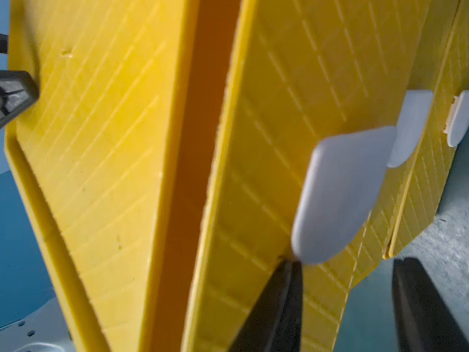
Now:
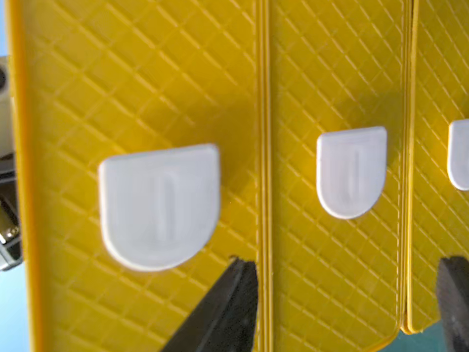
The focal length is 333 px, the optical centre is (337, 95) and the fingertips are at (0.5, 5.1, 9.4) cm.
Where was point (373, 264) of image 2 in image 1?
[384, 204]
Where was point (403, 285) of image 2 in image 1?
[394, 221]
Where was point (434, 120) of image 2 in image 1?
[447, 86]
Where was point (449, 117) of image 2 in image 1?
[455, 86]
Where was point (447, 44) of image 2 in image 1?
out of view
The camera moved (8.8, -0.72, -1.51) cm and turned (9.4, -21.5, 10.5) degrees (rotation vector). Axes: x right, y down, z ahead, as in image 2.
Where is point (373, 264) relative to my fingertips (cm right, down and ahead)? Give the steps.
In image 1: (384, 204)
Lens distortion: small
Without the rotation = (384, 204) rotated by (-9.4, 21.5, -10.5) degrees = (566, 266)
Parallax in x = 566 - 373 = 193 px
Pixels from centre = 566 - 337 = 229 px
Depth = (focal length * move right - pixels from centre * move ahead) / parallax = (333 * 8.8 - 229 * (-1.51)) / 193 = (2930.4 - (-345.79)) / 193 = 3276.19 / 193 = 17.0 cm
Right of the camera: about 1.9 cm
Down from the camera: about 8.0 cm
From the fingertips = (right, down, depth) - fingertips = (1.9, 8.0, 17.0) - (0.5, 5.1, 9.4) = (1.4, 2.9, 7.6) cm
Is that point where the fingertips would close? no
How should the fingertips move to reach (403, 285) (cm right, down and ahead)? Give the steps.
In image 1: (394, 221)
Lens distortion: small
Without the rotation = (394, 221) rotated by (-9.4, 21.5, -10.5) degrees = (587, 289)
Parallax in x = 587 - 403 = 184 px
Pixels from centre = 587 - 337 = 250 px
Depth = (focal length * move right - pixels from centre * move ahead) / parallax = (333 * 8.8 - 250 * (-1.51)) / 184 = (2930.4 - (-377.5)) / 184 = 3307.9 / 184 = 18.0 cm
Right of the camera: about 3.6 cm
Down from the camera: about 9.6 cm
From the fingertips = (right, down, depth) - fingertips = (3.6, 9.6, 18.0) - (0.5, 5.1, 9.4) = (3.1, 4.5, 8.6) cm
Is that point where the fingertips would close? no
